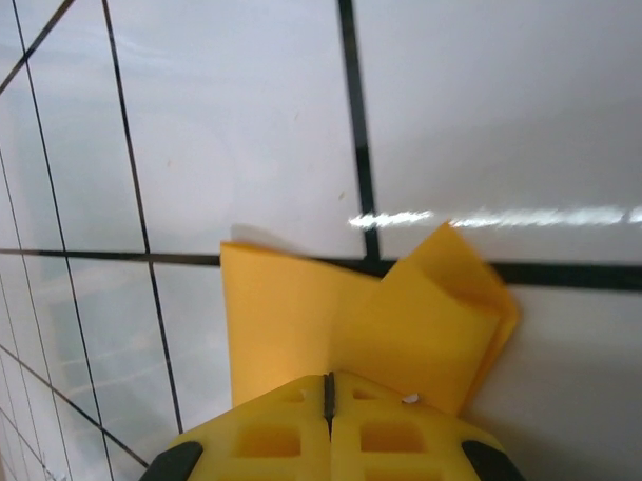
depth to point <505, 217> = 64 millimeters
depth margin point <38, 311> over point <341, 187> = 199 millimeters
measured depth of point <308, 57> = 85 millimeters
point <23, 287> depth (from camera) = 301 millimeters
camera range to point <58, 277> = 235 millimeters
point <351, 378> depth value = 85 millimeters
point <505, 217> distance from point <23, 287> = 344 millimeters
